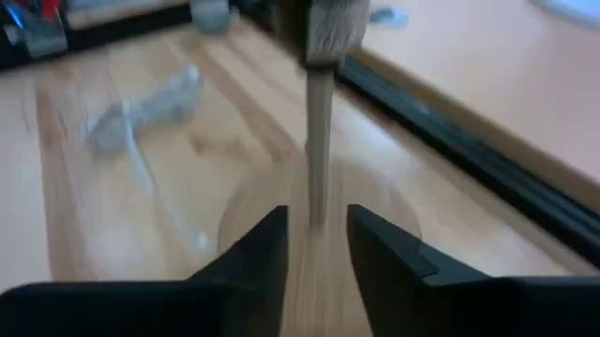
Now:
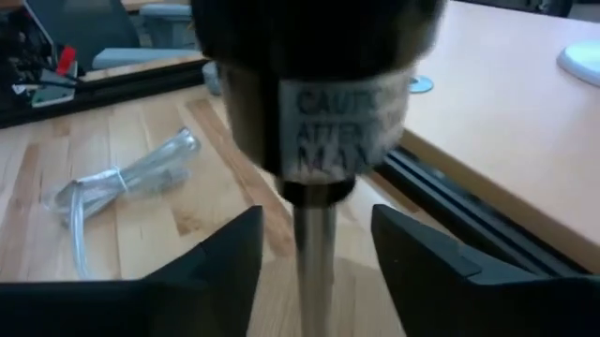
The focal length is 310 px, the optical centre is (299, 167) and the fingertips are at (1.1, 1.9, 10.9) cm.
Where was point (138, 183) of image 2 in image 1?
[152, 116]
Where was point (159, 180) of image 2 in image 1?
[171, 112]
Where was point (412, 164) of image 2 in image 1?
[391, 89]
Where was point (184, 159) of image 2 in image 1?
[191, 94]
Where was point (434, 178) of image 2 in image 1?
[413, 104]
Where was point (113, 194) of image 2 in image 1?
[135, 127]
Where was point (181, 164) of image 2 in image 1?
[188, 98]
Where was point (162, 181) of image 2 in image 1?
[174, 112]
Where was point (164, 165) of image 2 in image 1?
[174, 99]
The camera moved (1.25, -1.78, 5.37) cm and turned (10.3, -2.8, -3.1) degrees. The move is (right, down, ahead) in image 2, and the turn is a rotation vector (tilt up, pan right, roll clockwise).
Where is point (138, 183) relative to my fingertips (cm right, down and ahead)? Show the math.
Match in image 1: (152, 116)
Lens distortion: small
Without the rotation = (152, 116) rotated by (-10.3, 2.8, 3.1) degrees = (174, 165)
Shift in x = 174 − 138 = 36 px
Pixels from centre = 174 − 299 = -125 px
Depth = (focal length × move right − pixels from centre × move ahead) / shift = (310 × 1.25 − (-125) × 5.37) / 36 = (387.5 − (-671.25)) / 36 = 1058.75 / 36 = 29.4 cm
Right of the camera ≈ -15.4 cm
Down from the camera ≈ 1.6 cm
Offset = (right, down, depth) − fingertips = (-15.4, 1.6, 29.4) − (1.1, 1.9, 10.9) = (-16.5, -0.3, 18.5) cm
Between the fingers? no
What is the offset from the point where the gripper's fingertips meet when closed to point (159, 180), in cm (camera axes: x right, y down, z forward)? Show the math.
Match in image 1: (171, 112)
Lens distortion: small
Without the rotation = (171, 112) rotated by (-10.3, 2.8, 3.1) degrees = (192, 163)
Shift in x = 192 − 159 = 33 px
Pixels from centre = 192 − 299 = -107 px
Depth = (focal length × move right − pixels from centre × move ahead) / shift = (310 × 1.25 − (-107) × 5.37) / 33 = (387.5 − (-574.59)) / 33 = 962.09 / 33 = 29.2 cm
Right of the camera = (x − centre x) × depth / focal length = (159 − 299) × 29.2 / 310 = -13.2 cm
Down from the camera = (y − centre y) × depth / focal length = (180 − 167) × 29.2 / 310 = 1.2 cm
Offset = (right, down, depth) − fingertips = (-13.2, 1.2, 29.2) − (1.1, 1.9, 10.9) = (-14.3, -0.7, 18.3) cm
Between the fingers? no
